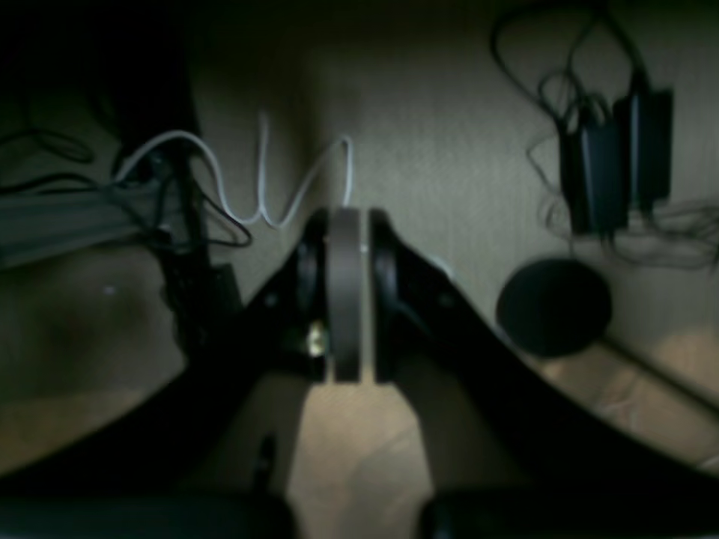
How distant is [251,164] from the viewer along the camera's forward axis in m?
0.406

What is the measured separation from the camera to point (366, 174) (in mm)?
410

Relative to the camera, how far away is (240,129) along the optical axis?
0.397 metres

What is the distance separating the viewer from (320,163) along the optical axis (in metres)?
0.406

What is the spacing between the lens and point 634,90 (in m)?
0.399
